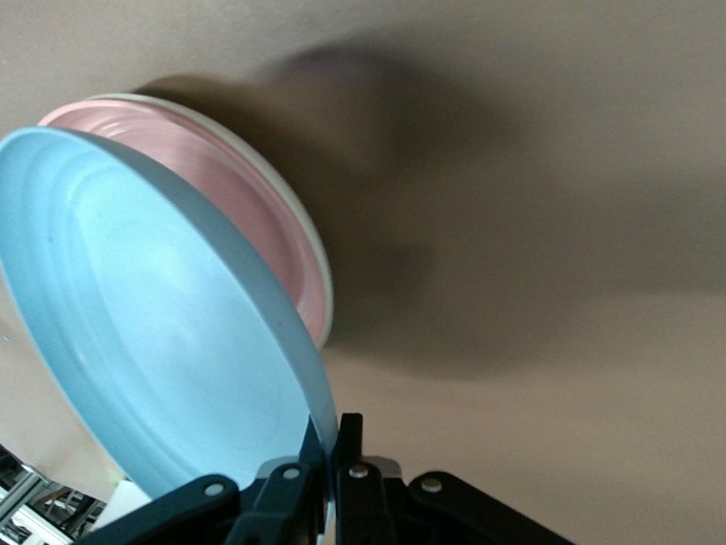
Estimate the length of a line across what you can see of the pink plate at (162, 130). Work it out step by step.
Physical size ~ 13.9 cm
Edge pixels: (99, 98), (330, 283)
Size in the image = sqrt((330 - 99)**2 + (283 - 98)**2) = 296 px
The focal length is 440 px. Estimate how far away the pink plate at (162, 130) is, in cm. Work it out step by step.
Depth = focal length * physical size / size in the image = 440 * 13.9 / 296 = 20.7 cm
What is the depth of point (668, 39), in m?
0.140
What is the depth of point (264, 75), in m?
0.203
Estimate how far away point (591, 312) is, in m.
0.215
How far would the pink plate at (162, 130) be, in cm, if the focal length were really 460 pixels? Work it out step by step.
Depth = focal length * physical size / size in the image = 460 * 13.9 / 296 = 21.6 cm
